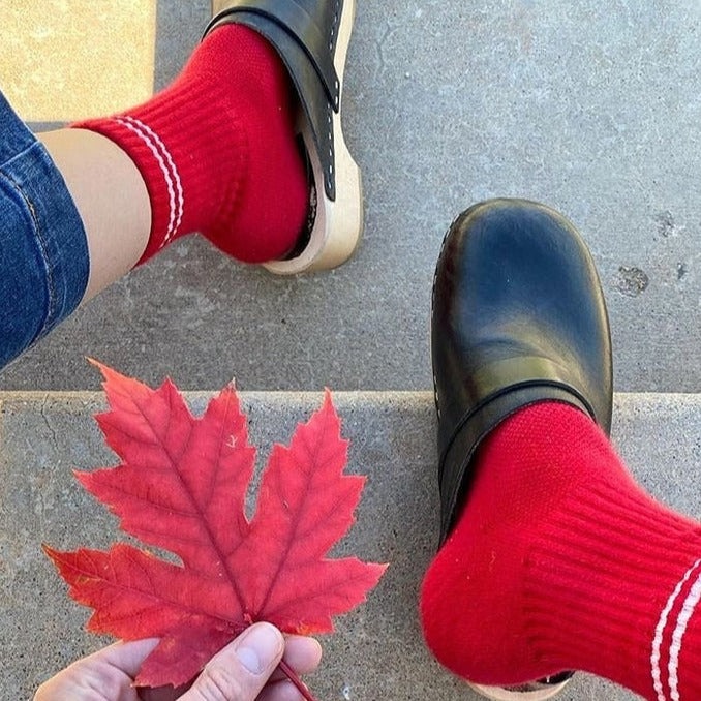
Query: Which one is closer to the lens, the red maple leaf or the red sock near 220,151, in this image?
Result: The red maple leaf is in front.
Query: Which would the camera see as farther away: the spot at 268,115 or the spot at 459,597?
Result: Farther: the spot at 268,115
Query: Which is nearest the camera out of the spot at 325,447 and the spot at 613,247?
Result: Going with the spot at 325,447.
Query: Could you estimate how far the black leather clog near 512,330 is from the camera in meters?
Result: Estimated at 0.673 m.
